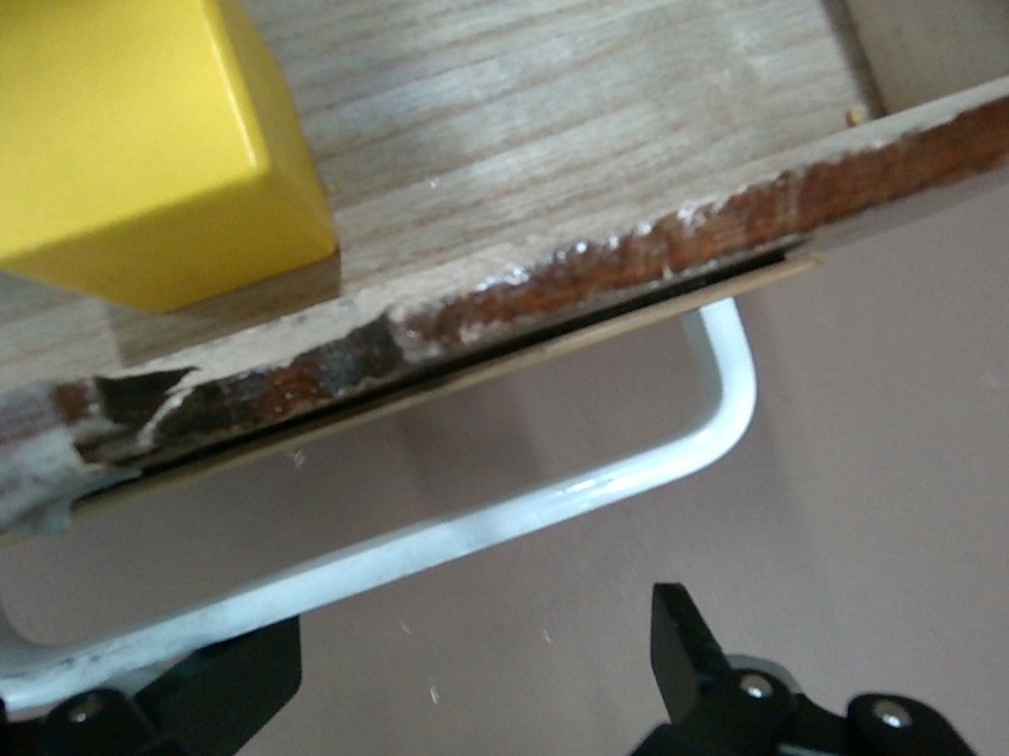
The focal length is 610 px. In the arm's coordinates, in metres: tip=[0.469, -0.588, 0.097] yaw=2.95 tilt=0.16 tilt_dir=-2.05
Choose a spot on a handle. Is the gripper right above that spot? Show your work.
Handle: at (473, 528)
Spot straight below the gripper: (476, 539)
Offset right in the image ~ 0.002 m
Offset up in the image ~ 0.029 m
Image right, in the arm's axes = (cos(yaw), sin(yaw)) = (cos(2.95), sin(2.95)) = (-0.982, 0.190)
Image up, in the arm's axes = (-sin(yaw), cos(yaw)) = (-0.190, -0.982)
Move = offset right * image right + offset up * image up = 0.002 * (-0.982, 0.190) + 0.029 * (-0.190, -0.982) = (-0.007, -0.028) m
Goal = tip + move = (0.469, -0.588) + (-0.007, -0.028) = (0.462, -0.616) m
Length of the move = sqrt((-0.007)**2 + (-0.028)**2) = 0.029 m
Lined up (within 0.02 m)? 0.029 >= 0.02, so no
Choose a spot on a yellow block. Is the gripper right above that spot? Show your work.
Yellow block: at (142, 142)
Spot straight below the gripper: (476, 539)
Offset right in the image ~ -0.055 m
Offset up in the image ~ 0.101 m
Image right, in the arm's axes = (cos(yaw), sin(yaw)) = (cos(2.95), sin(2.95)) = (-0.982, 0.190)
Image up, in the arm's axes = (-sin(yaw), cos(yaw)) = (-0.190, -0.982)
Move = offset right * image right + offset up * image up = -0.055 * (-0.982, 0.190) + 0.101 * (-0.190, -0.982) = (0.035, -0.110) m
Goal = tip + move = (0.469, -0.588) + (0.035, -0.110) = (0.504, -0.698) m
Length of the move = sqrt(0.035**2 + (-0.110)**2) = 0.115 m
Lined up (within 0.02 m)? 0.115 >= 0.02, so no
